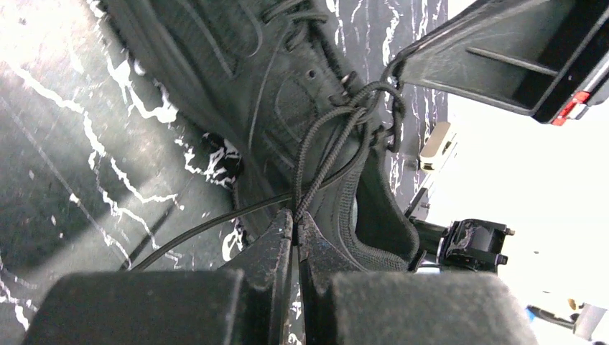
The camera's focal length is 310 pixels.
**farther from camera: the spot at [156, 246] or the spot at [332, 123]? Reply in plain English.**
I'd go with the spot at [156, 246].

**What's the distance from my viewpoint to the spot at [375, 21]? Reply in plain English.**
Maybe 34.0 centimeters.

**What's the distance to the spot at [240, 90] from the camera position? Reply in plain English.**
Close to 14.3 centimeters.

**Range to the spot at [168, 98]? Reply in plain English.**
It's roughly 17.6 centimeters from the lens.

**Where along the depth axis is the spot at [47, 61], counting from the camera? Reply in plain English.**
Looks like 13.2 centimeters.

**Find the depth of the spot at [101, 211]. Reply in plain English.**
It's roughly 15.9 centimeters from the lens.

**how far away is the spot at [156, 246] from the spot at [332, 123]
Reply in plain English.**
Best guess: 12.8 centimeters.

**Now find how far the spot at [168, 98] is from the spot at [101, 211]. Reply in plain English.**
Estimated: 7.0 centimeters.

